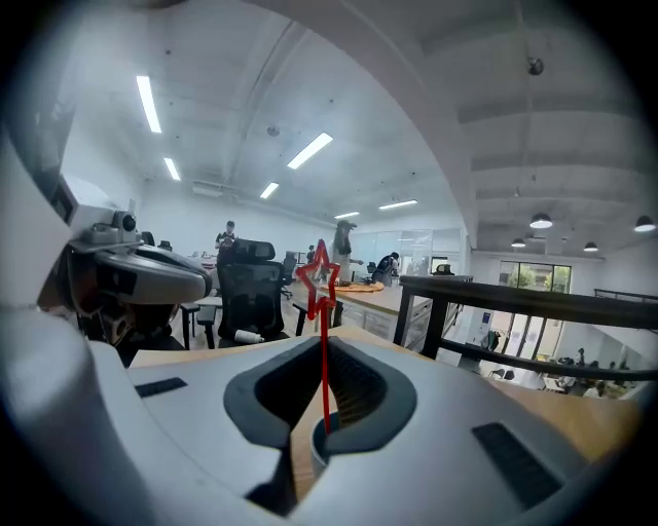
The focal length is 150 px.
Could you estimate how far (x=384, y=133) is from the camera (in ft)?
8.935

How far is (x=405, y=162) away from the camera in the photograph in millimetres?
3606

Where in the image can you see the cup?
(320, 443)

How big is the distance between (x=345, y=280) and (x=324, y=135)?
2177 mm

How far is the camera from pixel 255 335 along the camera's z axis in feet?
3.328

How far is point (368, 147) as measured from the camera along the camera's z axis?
10.751 feet

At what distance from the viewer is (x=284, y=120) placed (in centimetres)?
250.1

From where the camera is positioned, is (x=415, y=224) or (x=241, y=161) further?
(x=415, y=224)

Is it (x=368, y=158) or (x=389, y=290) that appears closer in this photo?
(x=389, y=290)

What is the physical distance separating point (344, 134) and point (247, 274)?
141.88 inches

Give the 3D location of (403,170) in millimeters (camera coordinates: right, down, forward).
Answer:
(2229, -2718, 3940)

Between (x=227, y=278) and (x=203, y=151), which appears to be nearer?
(x=227, y=278)

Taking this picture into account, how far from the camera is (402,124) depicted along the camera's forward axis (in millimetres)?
2378

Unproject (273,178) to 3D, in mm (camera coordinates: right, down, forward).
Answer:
(-1850, -2889, 4829)

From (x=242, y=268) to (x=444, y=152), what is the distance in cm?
222.3

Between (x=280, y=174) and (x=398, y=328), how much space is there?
5442mm

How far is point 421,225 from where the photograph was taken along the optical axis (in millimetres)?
5226

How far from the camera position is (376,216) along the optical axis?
655.1 centimetres
